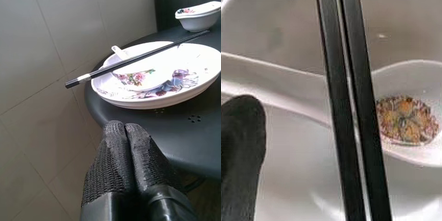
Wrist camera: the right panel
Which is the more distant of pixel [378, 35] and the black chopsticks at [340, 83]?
pixel [378, 35]

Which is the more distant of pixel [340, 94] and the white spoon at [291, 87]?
the white spoon at [291, 87]

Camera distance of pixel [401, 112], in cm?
17.3 centimeters

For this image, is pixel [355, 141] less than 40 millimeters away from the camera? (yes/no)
no

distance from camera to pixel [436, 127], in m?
0.174 meters

